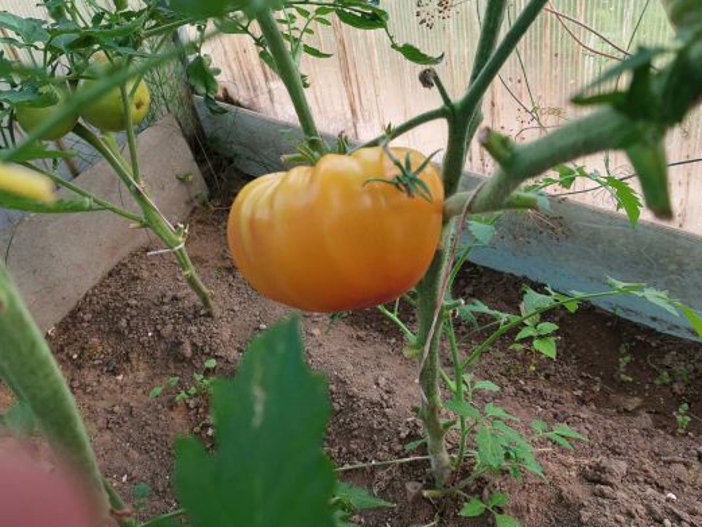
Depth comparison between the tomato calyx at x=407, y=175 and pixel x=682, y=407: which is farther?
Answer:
Pixel x=682, y=407.
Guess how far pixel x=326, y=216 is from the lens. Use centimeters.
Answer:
~45.3 cm.
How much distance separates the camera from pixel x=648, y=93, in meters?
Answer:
~0.250 m.
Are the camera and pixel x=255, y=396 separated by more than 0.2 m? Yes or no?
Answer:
Yes.
